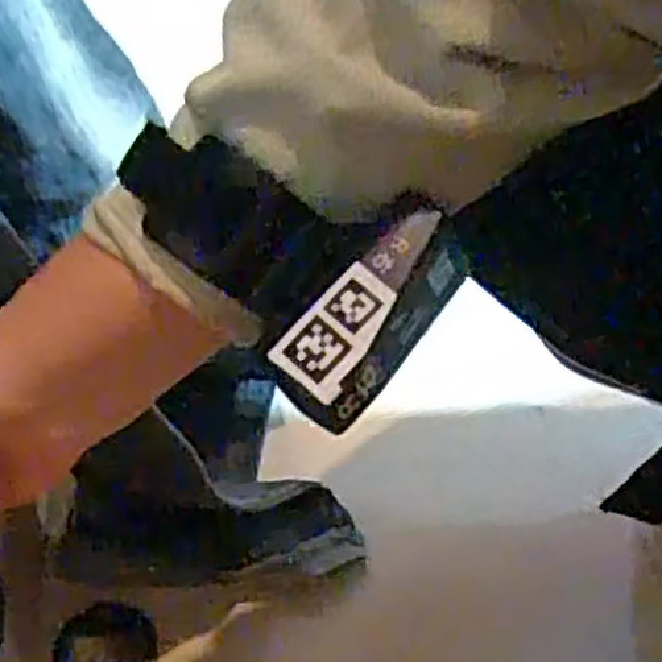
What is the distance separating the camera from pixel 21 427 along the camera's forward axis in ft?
1.054

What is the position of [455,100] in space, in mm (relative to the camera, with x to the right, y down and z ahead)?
(33, -61, 275)

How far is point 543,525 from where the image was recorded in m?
0.616

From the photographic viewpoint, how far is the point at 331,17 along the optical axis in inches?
11.00

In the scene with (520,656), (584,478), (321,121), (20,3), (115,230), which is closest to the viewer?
(321,121)

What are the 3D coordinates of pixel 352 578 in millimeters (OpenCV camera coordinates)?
(13, 149, 588)

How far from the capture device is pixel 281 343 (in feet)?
0.933

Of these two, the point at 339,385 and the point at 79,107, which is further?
the point at 79,107

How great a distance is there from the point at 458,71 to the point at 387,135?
25mm

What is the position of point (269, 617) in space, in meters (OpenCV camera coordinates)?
(-0.036, 0.170, 0.575)

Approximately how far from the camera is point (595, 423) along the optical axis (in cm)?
66.1

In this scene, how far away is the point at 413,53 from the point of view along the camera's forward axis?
27.2 cm

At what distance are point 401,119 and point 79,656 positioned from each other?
40.5 centimetres

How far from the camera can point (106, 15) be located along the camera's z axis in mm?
1456

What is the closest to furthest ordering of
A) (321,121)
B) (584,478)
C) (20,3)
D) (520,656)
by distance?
(321,121) < (20,3) < (520,656) < (584,478)

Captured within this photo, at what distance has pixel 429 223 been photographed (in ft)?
0.955

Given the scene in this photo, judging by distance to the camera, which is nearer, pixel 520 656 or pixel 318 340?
pixel 318 340

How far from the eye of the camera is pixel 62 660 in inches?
21.80

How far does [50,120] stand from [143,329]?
0.523 feet

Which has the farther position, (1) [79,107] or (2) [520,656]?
(2) [520,656]

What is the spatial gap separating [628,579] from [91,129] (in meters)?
0.395

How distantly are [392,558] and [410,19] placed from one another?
39.4 cm

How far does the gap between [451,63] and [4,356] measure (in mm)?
163
